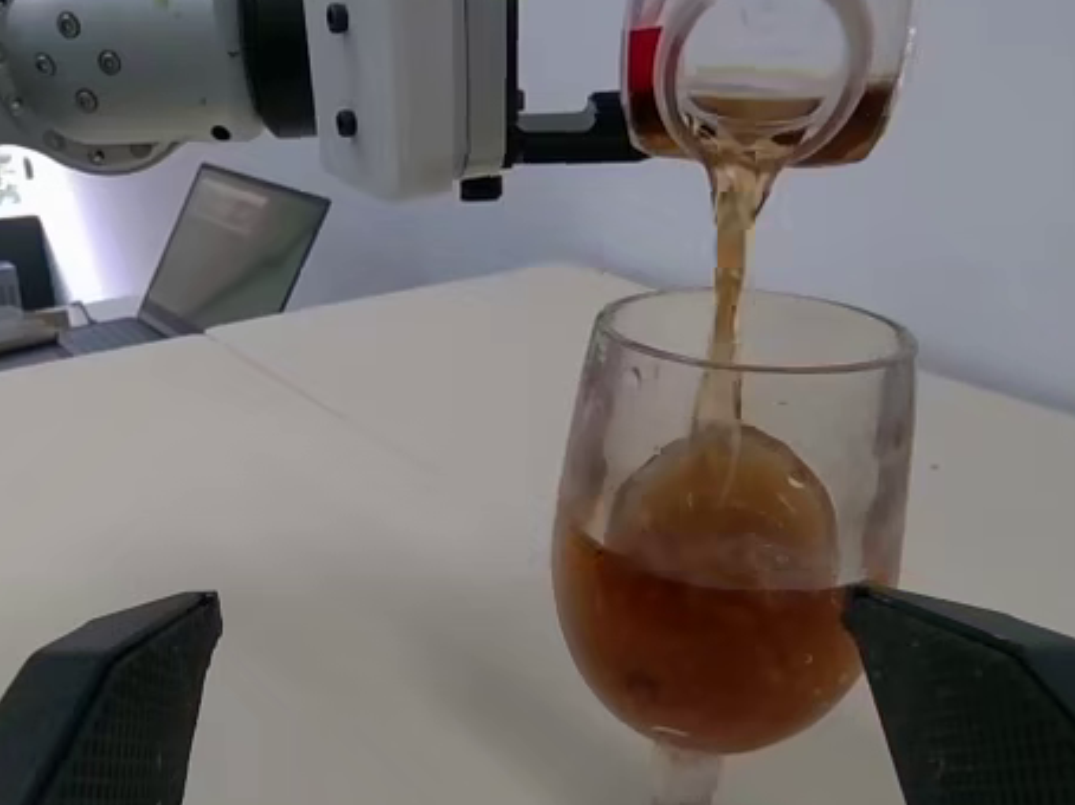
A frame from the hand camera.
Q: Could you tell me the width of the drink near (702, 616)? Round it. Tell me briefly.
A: About 2 in.
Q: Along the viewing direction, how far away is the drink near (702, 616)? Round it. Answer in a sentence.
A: I'd say 7 in.
